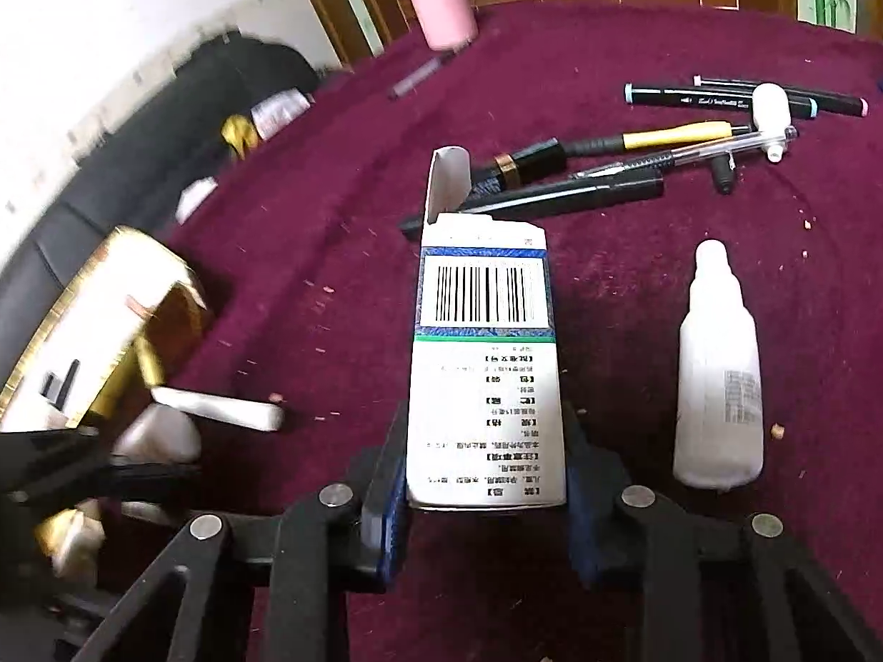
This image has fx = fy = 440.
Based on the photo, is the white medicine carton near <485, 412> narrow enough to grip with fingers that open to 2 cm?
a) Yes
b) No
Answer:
b
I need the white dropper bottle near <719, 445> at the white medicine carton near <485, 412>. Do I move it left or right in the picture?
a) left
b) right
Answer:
a
